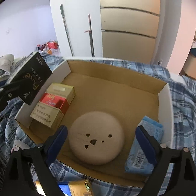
[request] Looking at this photo, what's the depth of the round beige cushion near 96,137?
[reply] Roughly 12.1 cm.
[request] Please determine how far apart the round beige cushion near 96,137 and the point at 89,105 are.
[reply] Close to 6.8 cm.
[request] Estimate how far from the lens the point at 93,49 is.
[reply] Its depth is about 108.6 cm.
[request] Estimate the camera's range to the blue tissue pack near 134,156.
[reply] The depth is 9.1 cm.
[request] Give me the depth of the open cardboard box near 163,96.
[reply] The depth is 14.7 cm.
[request] i need the depth for the point at 170,94
[reply] Approximately 12.8 cm.
